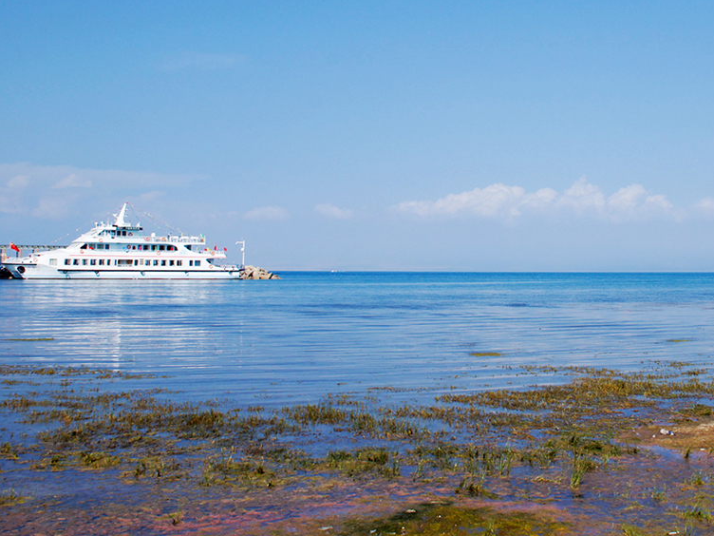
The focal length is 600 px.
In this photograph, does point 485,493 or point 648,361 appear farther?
point 648,361

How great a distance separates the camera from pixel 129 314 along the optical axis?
4386 cm

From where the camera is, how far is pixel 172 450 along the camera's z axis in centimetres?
978

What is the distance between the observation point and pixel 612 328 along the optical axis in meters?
35.4

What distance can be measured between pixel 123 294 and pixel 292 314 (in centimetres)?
3528

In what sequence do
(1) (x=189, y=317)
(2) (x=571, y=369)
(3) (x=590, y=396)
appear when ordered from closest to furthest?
(3) (x=590, y=396), (2) (x=571, y=369), (1) (x=189, y=317)

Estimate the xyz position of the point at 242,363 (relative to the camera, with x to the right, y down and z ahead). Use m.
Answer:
(-3.92, 3.28, 20.76)

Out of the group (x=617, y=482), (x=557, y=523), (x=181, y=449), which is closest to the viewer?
(x=557, y=523)

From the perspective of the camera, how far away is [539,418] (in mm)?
12235

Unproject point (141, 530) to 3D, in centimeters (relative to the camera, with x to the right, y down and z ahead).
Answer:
(-238, 291, 673)

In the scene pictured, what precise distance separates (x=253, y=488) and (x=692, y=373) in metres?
15.2

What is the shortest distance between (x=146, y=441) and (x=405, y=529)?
552 centimetres

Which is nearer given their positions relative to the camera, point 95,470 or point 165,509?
point 165,509

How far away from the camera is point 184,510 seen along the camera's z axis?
7.25 m

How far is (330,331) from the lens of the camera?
1300 inches

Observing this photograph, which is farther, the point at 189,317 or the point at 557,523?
the point at 189,317

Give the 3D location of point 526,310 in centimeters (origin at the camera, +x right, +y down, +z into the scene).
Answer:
(1487, 372, 5272)

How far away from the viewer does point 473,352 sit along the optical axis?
24.3 meters

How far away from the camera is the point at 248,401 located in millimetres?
14162

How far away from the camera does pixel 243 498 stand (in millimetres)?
7681

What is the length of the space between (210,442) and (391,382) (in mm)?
7475

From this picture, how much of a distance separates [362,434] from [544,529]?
4.74 m

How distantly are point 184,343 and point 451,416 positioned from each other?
56.9 feet
